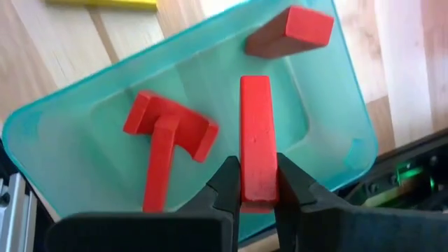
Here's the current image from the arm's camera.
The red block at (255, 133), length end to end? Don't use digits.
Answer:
sixty-two millimetres
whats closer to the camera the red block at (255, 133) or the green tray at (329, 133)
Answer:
the red block
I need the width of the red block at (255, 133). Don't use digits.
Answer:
fifteen millimetres
